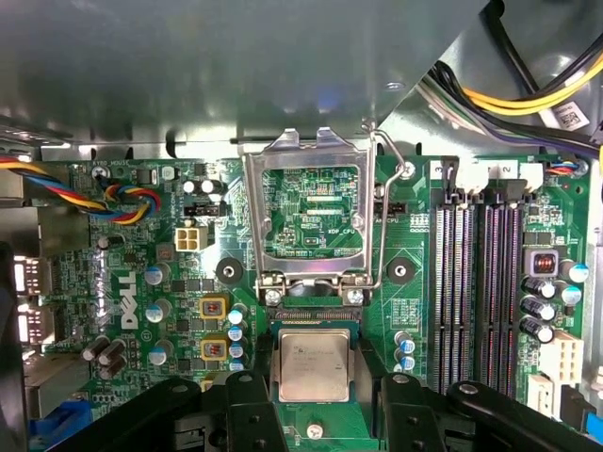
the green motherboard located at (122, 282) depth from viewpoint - 6.6 inches
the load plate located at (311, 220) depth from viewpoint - 6.4 inches
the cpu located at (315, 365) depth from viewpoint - 6.2 inches
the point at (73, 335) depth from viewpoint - 6.7 inches
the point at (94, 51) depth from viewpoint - 2.7 inches
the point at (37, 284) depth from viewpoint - 6.4 inches
